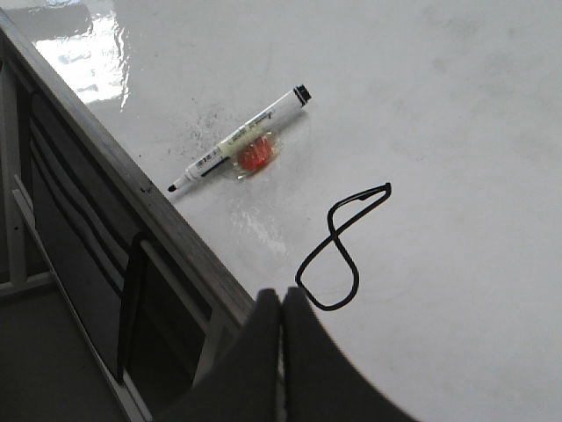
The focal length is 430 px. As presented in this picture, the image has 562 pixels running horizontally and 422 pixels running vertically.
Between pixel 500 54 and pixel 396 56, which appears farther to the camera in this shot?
pixel 396 56

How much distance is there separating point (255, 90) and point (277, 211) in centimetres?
12.3

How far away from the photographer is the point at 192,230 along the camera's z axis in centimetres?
34.9

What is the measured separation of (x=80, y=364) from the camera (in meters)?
1.118

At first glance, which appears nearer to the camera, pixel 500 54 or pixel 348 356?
pixel 348 356

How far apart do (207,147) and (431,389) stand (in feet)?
0.838

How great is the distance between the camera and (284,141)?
34.8 cm

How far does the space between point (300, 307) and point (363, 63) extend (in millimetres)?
285

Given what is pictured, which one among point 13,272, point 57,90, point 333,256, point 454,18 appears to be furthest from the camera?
point 13,272

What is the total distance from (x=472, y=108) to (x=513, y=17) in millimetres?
76

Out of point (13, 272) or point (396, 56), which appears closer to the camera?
point (396, 56)

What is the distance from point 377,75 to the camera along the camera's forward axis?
335 mm

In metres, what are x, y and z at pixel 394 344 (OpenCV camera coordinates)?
(0.065, 0.084, 0.255)

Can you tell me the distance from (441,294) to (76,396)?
1096 millimetres

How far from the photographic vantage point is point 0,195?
3.209ft

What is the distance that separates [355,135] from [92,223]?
0.422 m

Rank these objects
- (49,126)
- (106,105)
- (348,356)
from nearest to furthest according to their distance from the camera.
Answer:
(348,356), (106,105), (49,126)

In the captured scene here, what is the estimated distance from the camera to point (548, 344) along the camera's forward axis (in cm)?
22.4

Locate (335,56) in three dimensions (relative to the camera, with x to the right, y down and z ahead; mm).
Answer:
(42, -121, 359)

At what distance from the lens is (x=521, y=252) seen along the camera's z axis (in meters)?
0.247

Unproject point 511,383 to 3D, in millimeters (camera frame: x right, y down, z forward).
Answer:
(117, 94, 225)

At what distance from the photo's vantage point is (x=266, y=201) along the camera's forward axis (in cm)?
33.2

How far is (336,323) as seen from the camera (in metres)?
0.273
